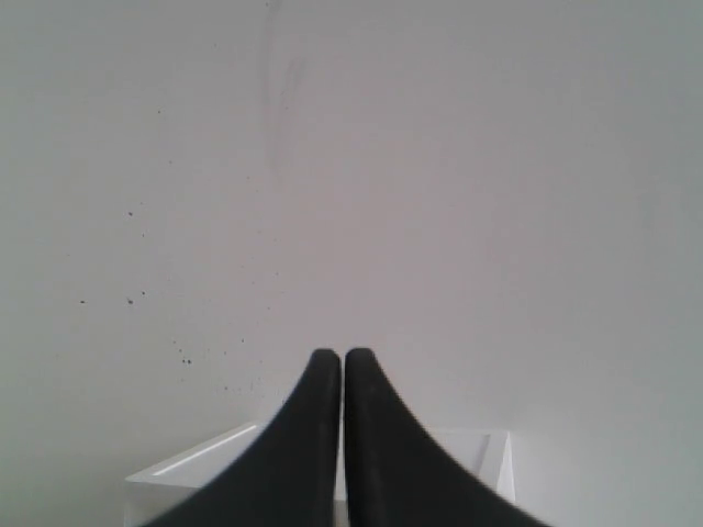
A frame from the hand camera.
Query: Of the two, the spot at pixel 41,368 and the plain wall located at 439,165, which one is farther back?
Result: The spot at pixel 41,368.
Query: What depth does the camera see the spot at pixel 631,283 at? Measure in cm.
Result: 59.9 cm.
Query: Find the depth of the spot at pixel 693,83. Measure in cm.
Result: 57.6 cm.
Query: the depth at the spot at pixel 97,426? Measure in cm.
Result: 82.2 cm.
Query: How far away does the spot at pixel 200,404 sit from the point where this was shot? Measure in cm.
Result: 77.3 cm.
